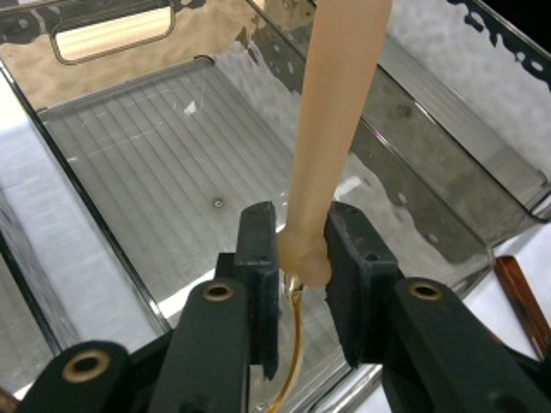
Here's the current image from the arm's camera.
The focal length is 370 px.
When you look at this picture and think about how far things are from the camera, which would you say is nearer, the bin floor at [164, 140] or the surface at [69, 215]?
the surface at [69, 215]
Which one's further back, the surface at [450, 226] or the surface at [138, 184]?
the surface at [138, 184]
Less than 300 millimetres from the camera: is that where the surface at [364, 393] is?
yes
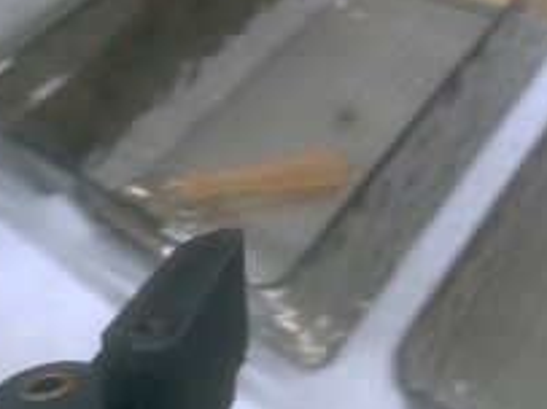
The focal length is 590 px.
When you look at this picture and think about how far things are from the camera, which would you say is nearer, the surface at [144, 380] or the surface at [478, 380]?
the surface at [144, 380]
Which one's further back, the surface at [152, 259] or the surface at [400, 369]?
the surface at [152, 259]
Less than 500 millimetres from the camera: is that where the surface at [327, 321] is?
yes
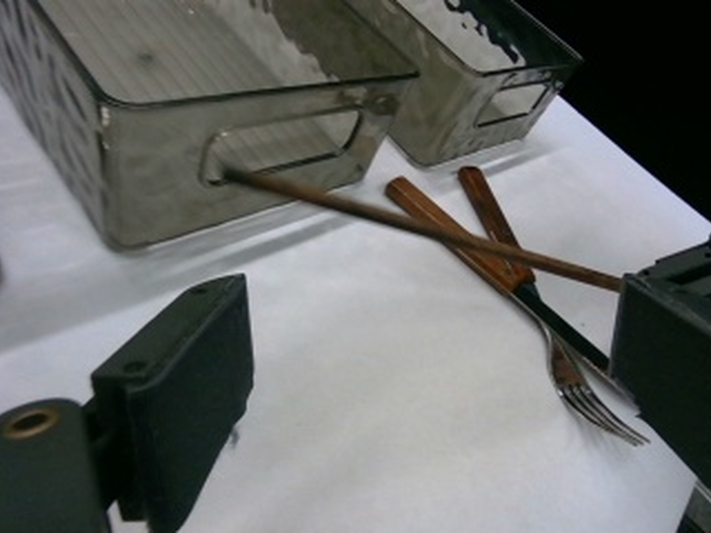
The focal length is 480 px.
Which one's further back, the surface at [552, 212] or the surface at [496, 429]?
the surface at [552, 212]
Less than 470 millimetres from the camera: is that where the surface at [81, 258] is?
yes
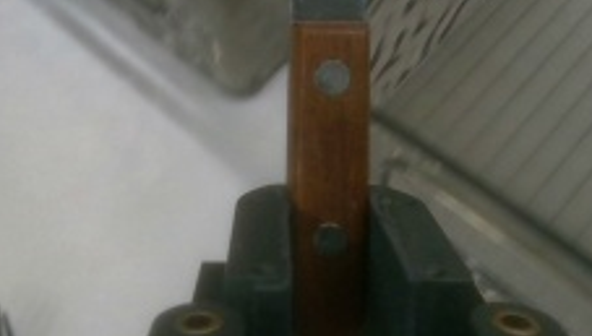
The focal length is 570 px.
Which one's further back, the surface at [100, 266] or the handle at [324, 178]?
the surface at [100, 266]
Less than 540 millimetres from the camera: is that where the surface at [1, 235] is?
yes
